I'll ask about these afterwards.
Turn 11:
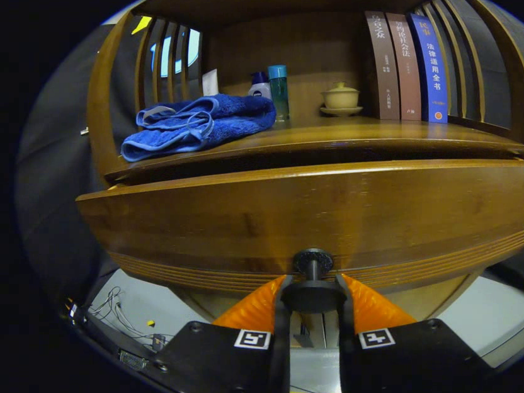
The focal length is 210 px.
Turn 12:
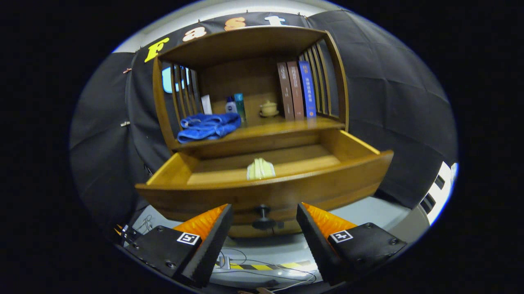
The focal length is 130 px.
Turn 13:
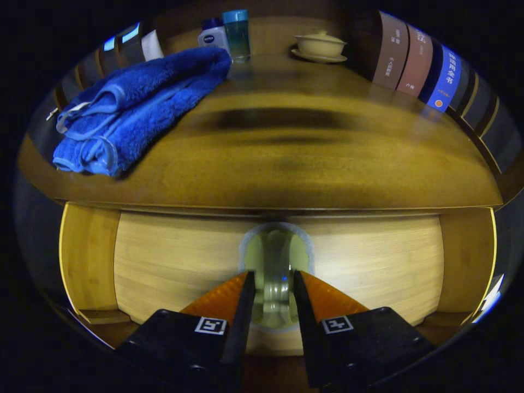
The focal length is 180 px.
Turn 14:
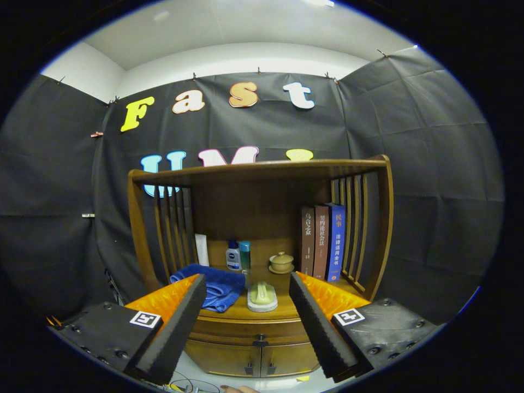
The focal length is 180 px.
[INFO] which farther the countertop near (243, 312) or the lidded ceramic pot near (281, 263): The lidded ceramic pot.
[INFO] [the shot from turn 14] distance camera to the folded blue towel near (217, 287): 378 millimetres.
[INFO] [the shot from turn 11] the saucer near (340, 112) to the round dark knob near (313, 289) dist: 362 millimetres.
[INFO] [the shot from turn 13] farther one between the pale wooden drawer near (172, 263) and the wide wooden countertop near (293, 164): The pale wooden drawer.
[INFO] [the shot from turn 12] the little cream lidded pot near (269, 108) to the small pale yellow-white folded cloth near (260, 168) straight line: 332 millimetres.
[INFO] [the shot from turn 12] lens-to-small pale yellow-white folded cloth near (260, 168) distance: 349 millimetres.
